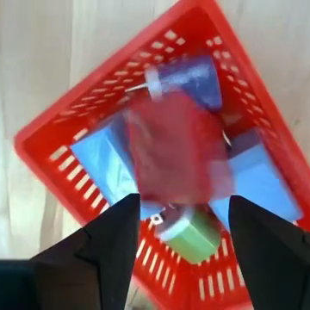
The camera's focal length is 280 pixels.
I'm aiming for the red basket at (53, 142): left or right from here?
left
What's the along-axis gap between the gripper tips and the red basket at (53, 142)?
~4.4 cm
